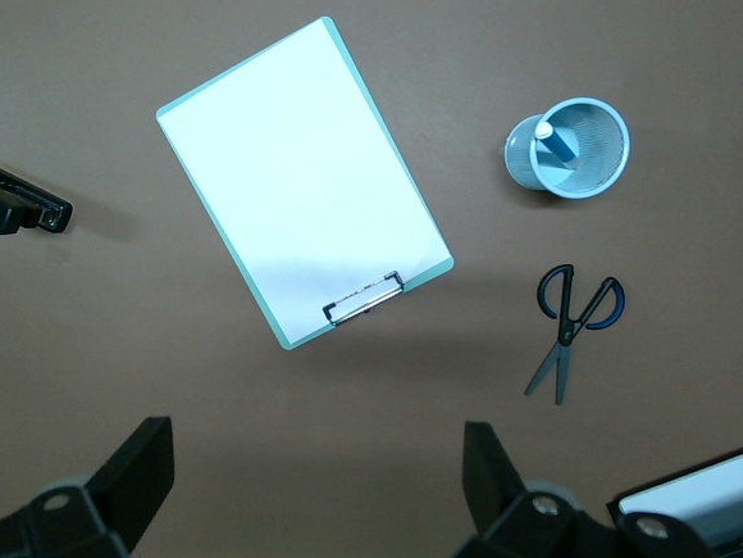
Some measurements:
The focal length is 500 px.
1. will need to grip the white mint-edged clipboard, how wide is it
Options: 18.0 in | 8.7 in | 4.2 in
8.7 in
2. In this picture, how far from the camera is the scissors?
Options: 31.5 in | 21.9 in | 10.6 in | 15.3 in
21.9 in
3. How far is the white mint-edged clipboard located at (285, 148) from the black stapler located at (7, 202)?
Options: 11.1 in | 19.5 in
11.1 in
